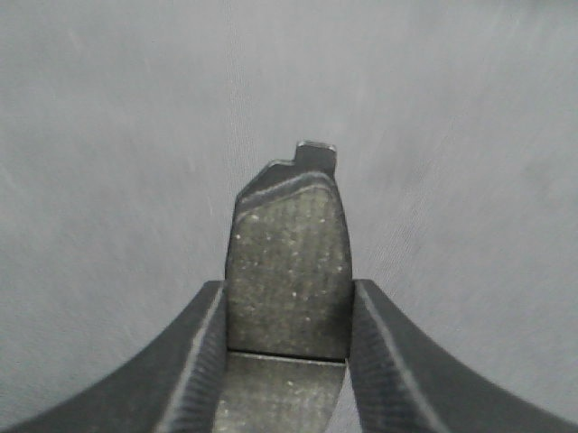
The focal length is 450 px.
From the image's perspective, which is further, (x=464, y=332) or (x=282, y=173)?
(x=464, y=332)

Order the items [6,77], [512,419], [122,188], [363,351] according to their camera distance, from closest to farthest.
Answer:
[512,419], [363,351], [122,188], [6,77]

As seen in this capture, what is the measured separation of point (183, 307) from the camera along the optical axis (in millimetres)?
300

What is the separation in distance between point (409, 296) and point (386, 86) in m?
0.175

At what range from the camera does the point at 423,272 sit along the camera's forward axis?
1.011ft

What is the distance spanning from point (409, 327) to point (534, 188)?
289 mm

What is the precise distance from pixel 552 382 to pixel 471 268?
0.269 feet

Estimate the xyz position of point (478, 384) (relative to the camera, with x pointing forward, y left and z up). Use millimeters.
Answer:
(72, -30, -29)

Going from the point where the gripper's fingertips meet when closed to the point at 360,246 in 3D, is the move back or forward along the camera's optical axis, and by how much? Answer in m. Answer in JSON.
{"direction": "forward", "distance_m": 0.195}

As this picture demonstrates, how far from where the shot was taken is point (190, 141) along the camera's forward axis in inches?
13.83

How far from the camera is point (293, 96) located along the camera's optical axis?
0.368m

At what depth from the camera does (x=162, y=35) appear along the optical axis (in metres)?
0.395

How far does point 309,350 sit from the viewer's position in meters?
0.118

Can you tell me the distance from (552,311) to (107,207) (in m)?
0.315

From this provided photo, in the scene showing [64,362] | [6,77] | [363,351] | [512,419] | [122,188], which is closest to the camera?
[512,419]

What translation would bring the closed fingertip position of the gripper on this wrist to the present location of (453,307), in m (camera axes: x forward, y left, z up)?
(0.178, -0.109, -0.040)

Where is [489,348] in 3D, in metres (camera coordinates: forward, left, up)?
(0.288, -0.128, -0.094)

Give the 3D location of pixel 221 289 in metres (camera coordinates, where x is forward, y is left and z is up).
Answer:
(0.109, 0.016, -0.021)

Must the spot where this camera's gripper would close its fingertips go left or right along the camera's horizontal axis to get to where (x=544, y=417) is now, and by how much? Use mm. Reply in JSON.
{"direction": "right", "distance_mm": 35}

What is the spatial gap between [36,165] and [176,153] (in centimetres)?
10.6

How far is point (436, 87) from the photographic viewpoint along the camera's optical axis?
1.217 feet

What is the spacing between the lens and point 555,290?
0.302m

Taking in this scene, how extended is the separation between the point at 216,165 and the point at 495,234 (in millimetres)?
210

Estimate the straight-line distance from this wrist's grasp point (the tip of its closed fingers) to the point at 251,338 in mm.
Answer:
12

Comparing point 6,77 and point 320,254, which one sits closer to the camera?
point 320,254

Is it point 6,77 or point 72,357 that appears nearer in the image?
point 72,357

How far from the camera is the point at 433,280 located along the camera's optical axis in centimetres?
30.6
